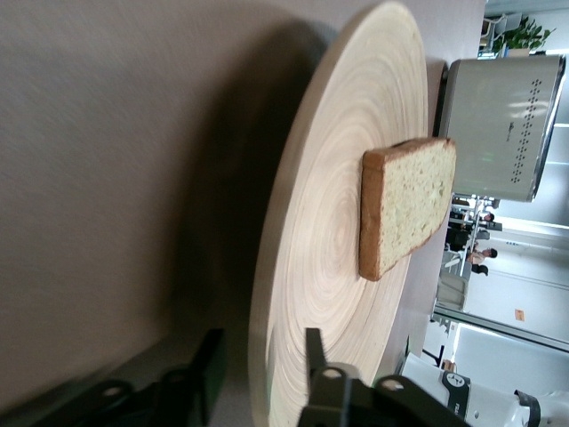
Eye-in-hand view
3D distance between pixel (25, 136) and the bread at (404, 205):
26.3 centimetres.
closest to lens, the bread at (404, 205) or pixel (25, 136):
Pixel (25, 136).
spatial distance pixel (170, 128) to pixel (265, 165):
5.6 centimetres.
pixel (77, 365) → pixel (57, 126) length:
7.2 centimetres.
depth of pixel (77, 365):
10.6 centimetres.
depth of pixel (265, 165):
16.8 centimetres.
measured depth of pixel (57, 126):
9.0 centimetres.
